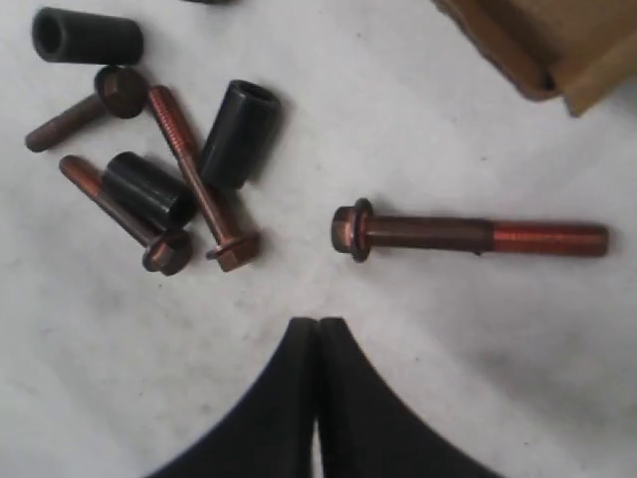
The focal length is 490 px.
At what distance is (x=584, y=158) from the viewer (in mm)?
131

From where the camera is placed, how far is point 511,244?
5.37 inches

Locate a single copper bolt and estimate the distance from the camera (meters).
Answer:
(467, 235), 0.141 meters

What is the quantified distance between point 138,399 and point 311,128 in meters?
0.167

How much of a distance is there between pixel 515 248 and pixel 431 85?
0.175 ft

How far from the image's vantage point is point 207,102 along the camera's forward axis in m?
0.185

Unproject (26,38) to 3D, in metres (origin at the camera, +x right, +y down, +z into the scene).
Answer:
(-0.136, -0.083, 0.227)

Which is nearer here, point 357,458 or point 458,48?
point 357,458

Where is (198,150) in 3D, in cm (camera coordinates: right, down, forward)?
(-4.7, -2.6, 18.7)

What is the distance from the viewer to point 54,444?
0.289 metres

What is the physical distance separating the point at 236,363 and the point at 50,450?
171 mm

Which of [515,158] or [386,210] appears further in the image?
[386,210]

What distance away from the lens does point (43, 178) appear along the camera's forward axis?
0.792 ft

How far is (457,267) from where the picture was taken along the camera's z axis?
0.153m

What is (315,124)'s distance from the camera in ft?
0.545

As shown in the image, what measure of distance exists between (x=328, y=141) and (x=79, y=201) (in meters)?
0.137

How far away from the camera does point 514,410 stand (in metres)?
0.155

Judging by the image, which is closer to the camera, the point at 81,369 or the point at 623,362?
the point at 623,362
